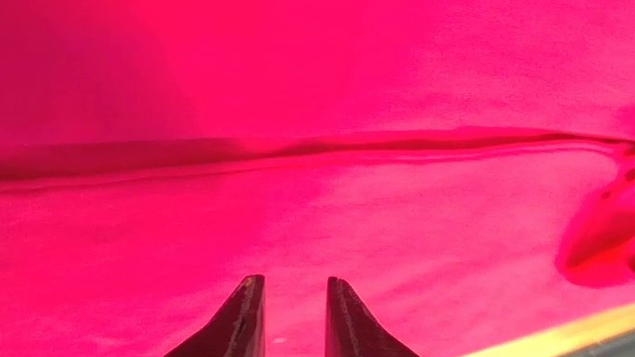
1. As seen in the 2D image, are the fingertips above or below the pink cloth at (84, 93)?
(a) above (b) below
b
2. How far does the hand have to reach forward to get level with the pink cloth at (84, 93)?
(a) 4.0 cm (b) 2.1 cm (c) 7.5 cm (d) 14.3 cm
b
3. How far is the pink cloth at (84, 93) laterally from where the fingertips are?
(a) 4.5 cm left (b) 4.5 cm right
a
